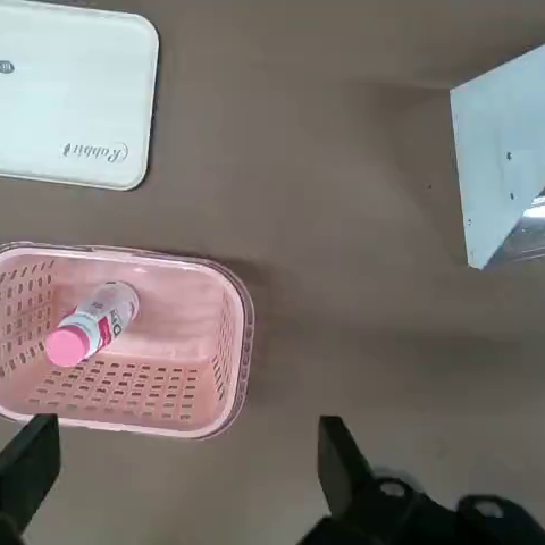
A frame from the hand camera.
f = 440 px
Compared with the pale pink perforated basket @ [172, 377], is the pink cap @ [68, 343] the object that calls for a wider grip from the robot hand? No
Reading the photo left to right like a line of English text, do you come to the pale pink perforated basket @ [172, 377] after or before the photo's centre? Before
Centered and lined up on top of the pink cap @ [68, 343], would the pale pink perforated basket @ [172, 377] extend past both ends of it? Yes
